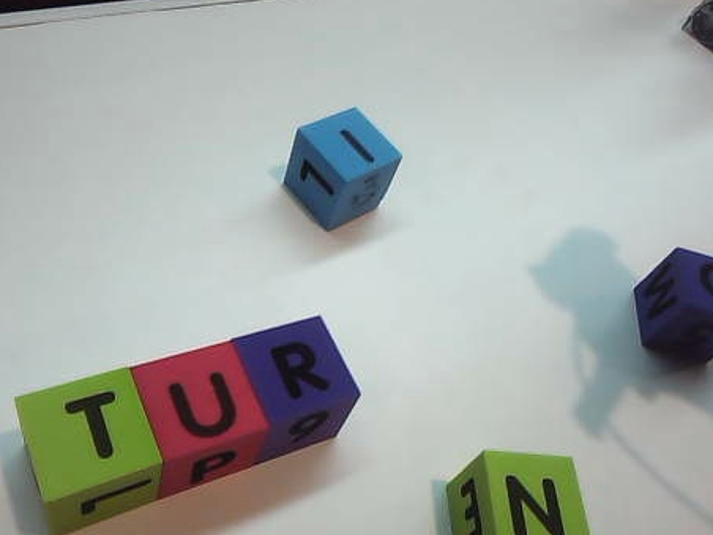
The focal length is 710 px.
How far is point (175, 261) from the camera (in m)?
0.438
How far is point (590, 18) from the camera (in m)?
0.731
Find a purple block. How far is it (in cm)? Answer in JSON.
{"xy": [300, 377], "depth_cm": 35.5}
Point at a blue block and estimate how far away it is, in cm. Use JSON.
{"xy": [343, 164], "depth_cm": 45.0}
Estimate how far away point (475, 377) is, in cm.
44.5
